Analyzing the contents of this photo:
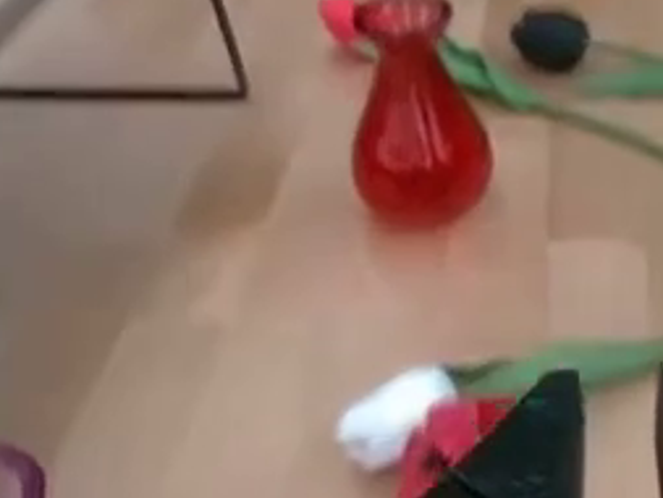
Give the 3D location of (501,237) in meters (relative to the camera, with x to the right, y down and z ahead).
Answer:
(0.083, -0.006, 0.409)

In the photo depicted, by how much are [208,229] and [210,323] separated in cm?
6.6

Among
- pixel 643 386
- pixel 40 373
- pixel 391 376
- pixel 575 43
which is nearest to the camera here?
pixel 643 386

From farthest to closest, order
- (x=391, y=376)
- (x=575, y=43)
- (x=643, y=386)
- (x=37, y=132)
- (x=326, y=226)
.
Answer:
(x=37, y=132), (x=575, y=43), (x=326, y=226), (x=391, y=376), (x=643, y=386)

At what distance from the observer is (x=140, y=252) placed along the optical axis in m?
0.447

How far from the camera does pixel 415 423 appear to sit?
1.011ft

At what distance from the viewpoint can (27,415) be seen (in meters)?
0.383

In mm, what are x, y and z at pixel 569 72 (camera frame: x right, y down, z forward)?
(144, -108, 502)

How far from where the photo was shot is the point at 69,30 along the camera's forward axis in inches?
24.86

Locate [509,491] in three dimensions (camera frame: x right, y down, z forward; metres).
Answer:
(0.015, 0.021, 0.072)

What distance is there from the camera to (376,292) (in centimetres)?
39.8

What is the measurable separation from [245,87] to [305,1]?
4.61 inches

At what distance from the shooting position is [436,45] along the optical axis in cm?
37.6

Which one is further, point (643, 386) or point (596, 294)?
point (596, 294)

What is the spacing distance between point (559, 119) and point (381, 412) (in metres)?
0.234

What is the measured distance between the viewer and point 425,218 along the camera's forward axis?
1.357 ft

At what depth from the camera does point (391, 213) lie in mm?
415

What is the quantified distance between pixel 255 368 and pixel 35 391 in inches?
3.64

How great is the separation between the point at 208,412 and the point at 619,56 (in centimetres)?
32.8

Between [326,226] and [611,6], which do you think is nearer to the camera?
[326,226]

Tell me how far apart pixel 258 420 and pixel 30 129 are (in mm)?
273

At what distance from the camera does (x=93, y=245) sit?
45.9cm

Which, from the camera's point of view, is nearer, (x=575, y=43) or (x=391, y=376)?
(x=391, y=376)
